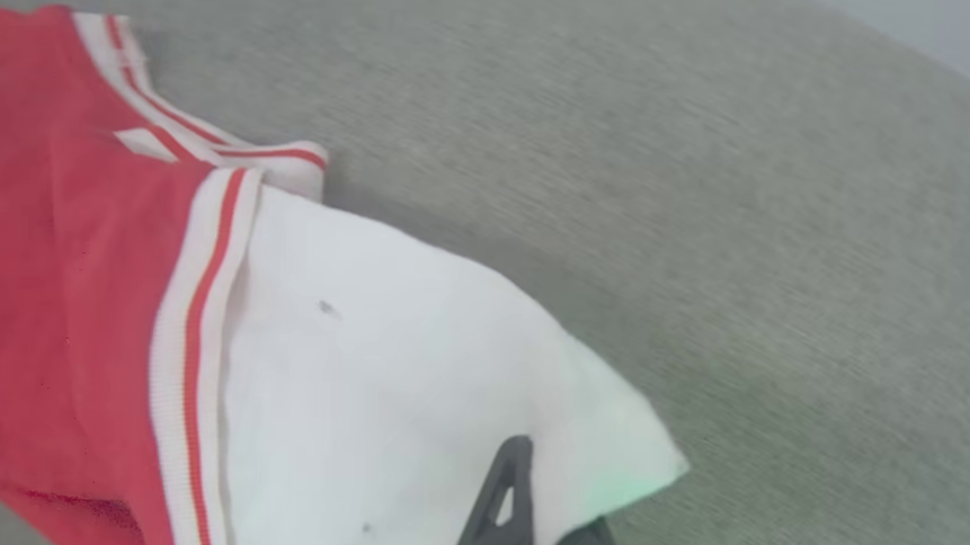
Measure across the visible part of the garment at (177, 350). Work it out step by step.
True span: about 15.3 cm
Endpoints: (54, 542), (312, 144)
Span in the image = sqrt((312 - 54)^2 + (542 - 144)^2) = 474 px
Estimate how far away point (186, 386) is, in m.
0.136
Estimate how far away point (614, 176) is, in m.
0.208
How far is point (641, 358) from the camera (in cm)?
19.2
